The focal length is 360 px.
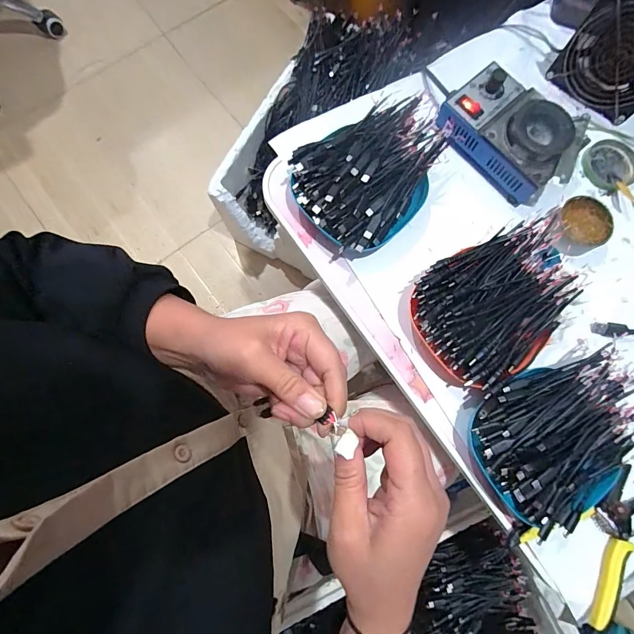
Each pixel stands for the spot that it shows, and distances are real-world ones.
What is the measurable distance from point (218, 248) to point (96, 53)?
0.774 m

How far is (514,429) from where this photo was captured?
0.345 metres

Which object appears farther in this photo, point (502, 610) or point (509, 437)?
point (502, 610)

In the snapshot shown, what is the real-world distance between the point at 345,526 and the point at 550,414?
0.850 feet

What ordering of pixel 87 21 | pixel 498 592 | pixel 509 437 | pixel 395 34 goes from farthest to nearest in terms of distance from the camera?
pixel 87 21 > pixel 395 34 > pixel 498 592 > pixel 509 437

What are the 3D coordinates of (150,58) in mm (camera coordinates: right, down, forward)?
(-495, -765, 1128)

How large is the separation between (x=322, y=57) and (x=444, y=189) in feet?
1.745

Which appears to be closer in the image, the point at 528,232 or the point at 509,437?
the point at 509,437

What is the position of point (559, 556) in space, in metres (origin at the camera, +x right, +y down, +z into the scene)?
(0.247, 0.245, 0.352)

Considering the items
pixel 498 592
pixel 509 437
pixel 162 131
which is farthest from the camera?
pixel 162 131

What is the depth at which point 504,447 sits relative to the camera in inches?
13.34

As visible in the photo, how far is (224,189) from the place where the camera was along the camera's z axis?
0.771m

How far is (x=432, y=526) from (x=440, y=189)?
38.3cm

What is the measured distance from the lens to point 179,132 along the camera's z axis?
1062mm

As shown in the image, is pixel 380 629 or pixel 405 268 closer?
pixel 380 629

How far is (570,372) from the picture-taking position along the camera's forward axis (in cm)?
36.1

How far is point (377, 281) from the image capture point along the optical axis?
1.371 ft

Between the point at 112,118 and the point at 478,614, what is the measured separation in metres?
1.449

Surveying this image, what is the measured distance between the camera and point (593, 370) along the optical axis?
1.162ft

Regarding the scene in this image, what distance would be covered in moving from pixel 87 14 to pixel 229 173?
931 millimetres

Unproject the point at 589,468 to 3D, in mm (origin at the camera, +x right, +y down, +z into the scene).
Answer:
(263, 148, 338)

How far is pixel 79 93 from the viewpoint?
3.733 feet

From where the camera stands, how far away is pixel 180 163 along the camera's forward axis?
3.306 feet
